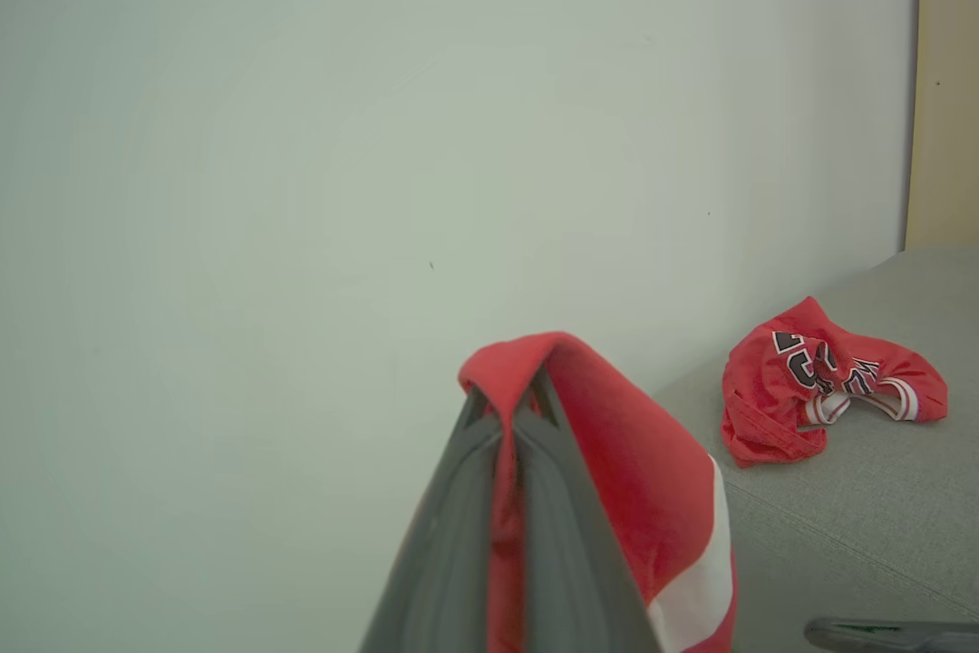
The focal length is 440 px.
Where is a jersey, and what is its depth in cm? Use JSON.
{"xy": [805, 365], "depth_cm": 46.7}
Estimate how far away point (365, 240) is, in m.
0.535
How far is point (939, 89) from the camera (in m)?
1.052
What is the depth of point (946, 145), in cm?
107.7
